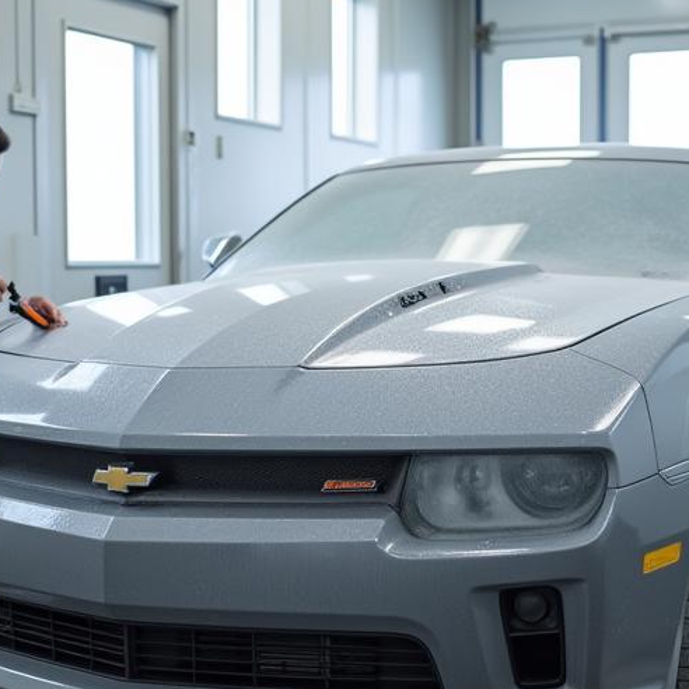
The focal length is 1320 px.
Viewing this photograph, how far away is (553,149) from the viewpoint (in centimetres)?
363

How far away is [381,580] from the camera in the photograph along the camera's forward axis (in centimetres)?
198

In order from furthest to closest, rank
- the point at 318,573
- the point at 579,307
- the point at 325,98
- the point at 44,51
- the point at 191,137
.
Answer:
the point at 325,98 > the point at 191,137 > the point at 44,51 > the point at 579,307 > the point at 318,573

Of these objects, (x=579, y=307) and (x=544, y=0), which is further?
(x=544, y=0)

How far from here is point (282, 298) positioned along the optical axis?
261cm

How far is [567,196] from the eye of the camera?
3348mm

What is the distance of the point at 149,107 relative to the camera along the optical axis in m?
6.36

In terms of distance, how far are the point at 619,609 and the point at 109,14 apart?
462cm

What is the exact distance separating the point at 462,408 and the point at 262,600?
1.40ft

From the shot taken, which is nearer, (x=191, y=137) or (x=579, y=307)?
(x=579, y=307)

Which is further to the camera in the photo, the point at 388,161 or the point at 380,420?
the point at 388,161

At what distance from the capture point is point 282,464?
2.11 m

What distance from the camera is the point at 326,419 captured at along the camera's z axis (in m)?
2.08

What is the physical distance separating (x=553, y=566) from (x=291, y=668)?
46cm

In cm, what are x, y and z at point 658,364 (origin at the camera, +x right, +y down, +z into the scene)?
(53, 3, 218)

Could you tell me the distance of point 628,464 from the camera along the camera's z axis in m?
2.01

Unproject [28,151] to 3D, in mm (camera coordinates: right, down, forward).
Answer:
(-1278, -781, 5426)

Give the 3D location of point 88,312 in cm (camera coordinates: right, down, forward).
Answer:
(-53, -7, 280)

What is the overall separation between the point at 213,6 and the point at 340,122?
66.5 inches

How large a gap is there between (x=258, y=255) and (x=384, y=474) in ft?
5.11

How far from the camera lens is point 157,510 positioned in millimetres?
2148

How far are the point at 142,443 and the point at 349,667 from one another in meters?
0.49

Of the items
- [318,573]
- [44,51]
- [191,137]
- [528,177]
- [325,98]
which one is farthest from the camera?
[325,98]
